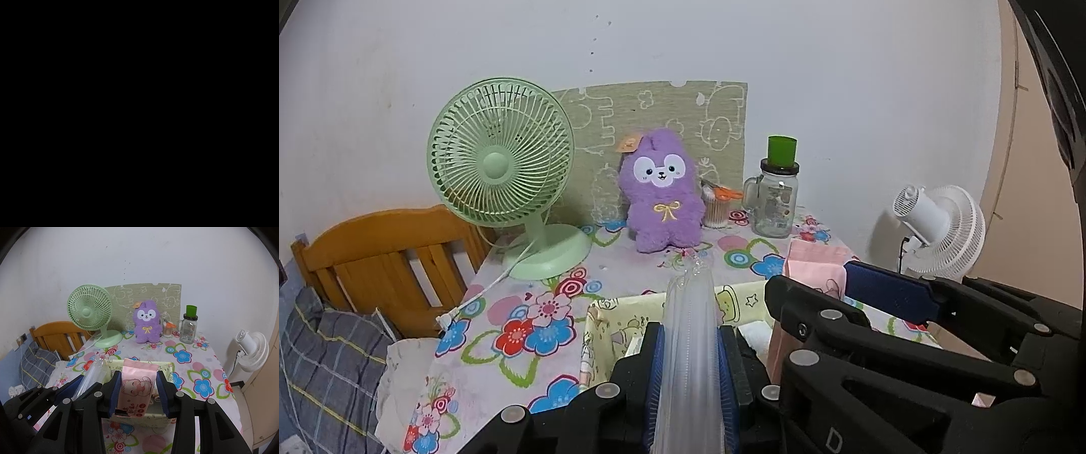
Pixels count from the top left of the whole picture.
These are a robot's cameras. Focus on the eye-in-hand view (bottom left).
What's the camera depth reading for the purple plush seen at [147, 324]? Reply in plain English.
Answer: 49.9 cm or so.
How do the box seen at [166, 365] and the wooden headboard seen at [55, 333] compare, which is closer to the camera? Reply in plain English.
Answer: Going with the box.
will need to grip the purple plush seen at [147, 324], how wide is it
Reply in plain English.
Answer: 13.1 cm or so.
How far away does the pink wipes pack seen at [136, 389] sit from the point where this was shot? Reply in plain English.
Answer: Maybe 11.6 cm.
